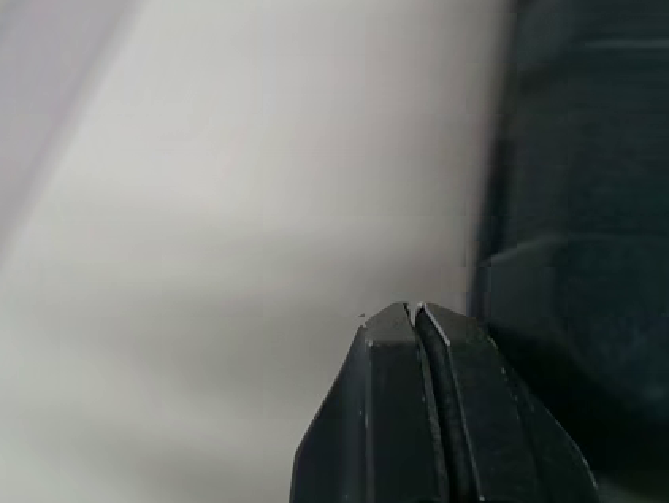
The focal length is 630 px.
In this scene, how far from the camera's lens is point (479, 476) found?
5.9 cm

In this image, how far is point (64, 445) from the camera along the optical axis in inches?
5.15

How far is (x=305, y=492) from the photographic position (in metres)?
0.060

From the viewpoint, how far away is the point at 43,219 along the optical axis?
0.556ft

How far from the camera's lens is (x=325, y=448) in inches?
2.52

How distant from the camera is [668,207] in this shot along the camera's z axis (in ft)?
0.244

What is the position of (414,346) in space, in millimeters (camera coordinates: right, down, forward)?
(10, 12, 75)

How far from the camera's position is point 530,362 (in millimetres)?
73

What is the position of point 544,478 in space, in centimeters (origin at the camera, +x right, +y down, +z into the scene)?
(2.1, 2.2, 5.9)

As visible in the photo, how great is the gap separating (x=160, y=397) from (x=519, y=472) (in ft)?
0.282

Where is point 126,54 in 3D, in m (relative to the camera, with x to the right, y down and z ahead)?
(-0.061, -0.057, 0.189)

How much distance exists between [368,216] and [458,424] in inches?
2.75

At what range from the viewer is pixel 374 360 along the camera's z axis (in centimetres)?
7.3

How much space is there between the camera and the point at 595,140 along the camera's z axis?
0.280ft
